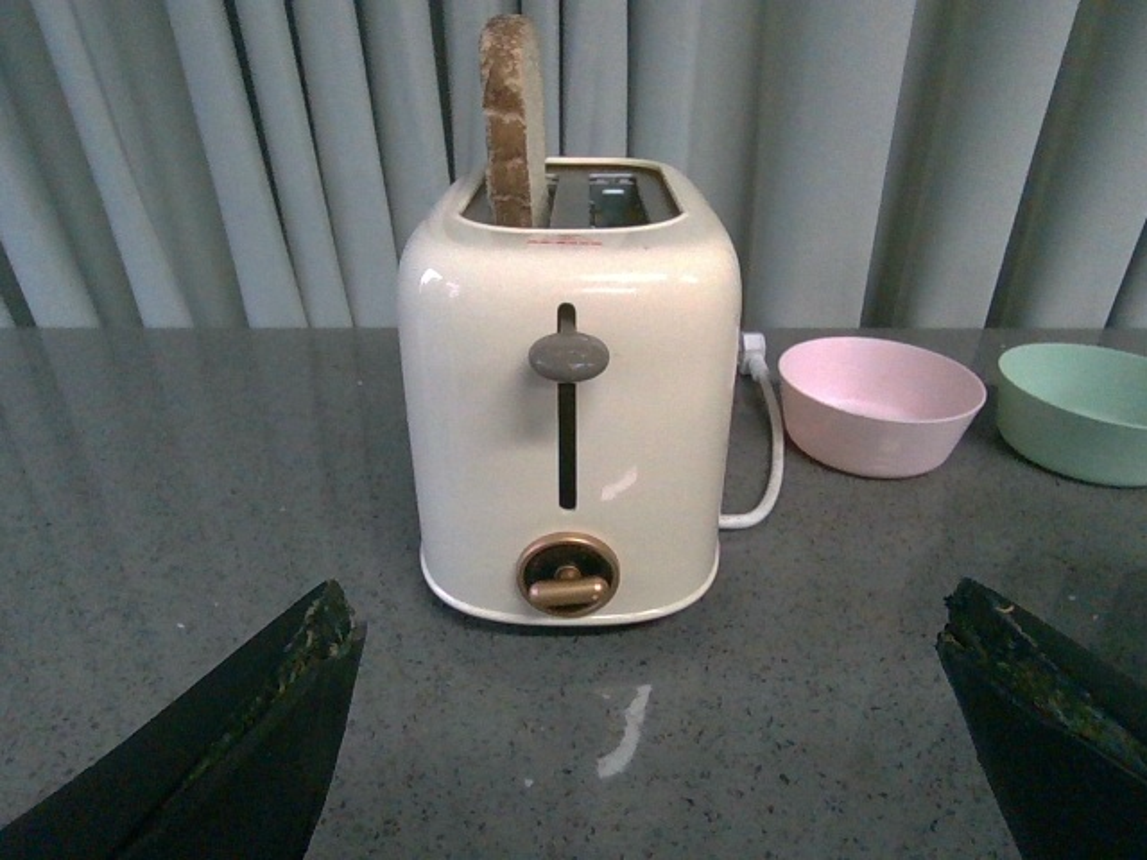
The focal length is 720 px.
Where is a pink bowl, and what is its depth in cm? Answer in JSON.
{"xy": [843, 421], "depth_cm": 39.3}
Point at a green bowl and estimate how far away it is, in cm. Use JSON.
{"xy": [1097, 389], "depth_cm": 47.2}
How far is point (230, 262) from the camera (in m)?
0.615
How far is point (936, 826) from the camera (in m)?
0.231
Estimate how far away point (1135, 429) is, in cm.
37.4
